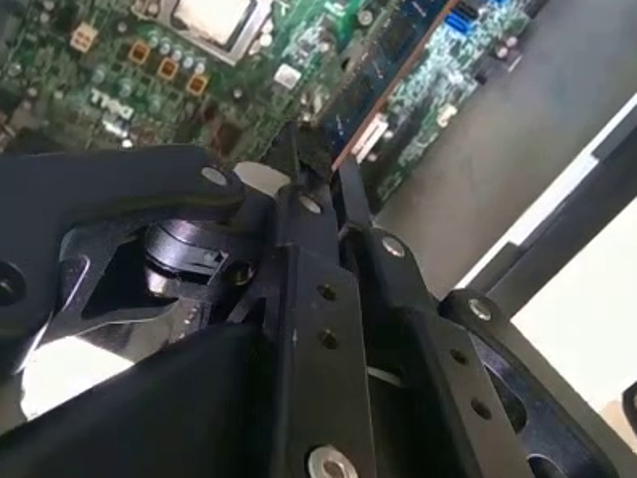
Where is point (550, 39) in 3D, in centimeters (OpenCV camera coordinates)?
(12.3, -10.6, 33.3)

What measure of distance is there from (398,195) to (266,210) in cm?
29.5

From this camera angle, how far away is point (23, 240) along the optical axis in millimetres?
74

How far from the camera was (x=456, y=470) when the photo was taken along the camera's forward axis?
0.075 meters

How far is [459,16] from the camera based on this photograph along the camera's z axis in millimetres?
347

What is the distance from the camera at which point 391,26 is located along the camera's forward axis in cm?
14.9

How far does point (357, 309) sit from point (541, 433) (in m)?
0.036

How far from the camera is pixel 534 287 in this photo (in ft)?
0.864

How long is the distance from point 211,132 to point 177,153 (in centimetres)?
28.7

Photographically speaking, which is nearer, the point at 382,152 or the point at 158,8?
the point at 158,8

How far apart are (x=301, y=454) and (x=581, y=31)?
306mm

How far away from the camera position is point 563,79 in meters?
0.309

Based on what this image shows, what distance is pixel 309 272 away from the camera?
9.7cm

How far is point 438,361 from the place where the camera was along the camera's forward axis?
0.089 meters

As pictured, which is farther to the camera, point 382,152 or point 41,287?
point 382,152

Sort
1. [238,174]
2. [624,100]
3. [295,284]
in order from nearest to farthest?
[295,284] < [238,174] < [624,100]

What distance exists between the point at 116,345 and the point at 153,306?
189 millimetres

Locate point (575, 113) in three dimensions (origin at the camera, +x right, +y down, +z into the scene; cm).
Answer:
(11.7, -5.7, 29.0)

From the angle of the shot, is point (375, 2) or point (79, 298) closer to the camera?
point (79, 298)

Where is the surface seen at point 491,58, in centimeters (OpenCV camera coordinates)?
(9.9, -10.4, 36.3)

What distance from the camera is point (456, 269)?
0.321m

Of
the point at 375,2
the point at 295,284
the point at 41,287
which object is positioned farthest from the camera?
the point at 375,2

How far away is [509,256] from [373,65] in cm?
13.5
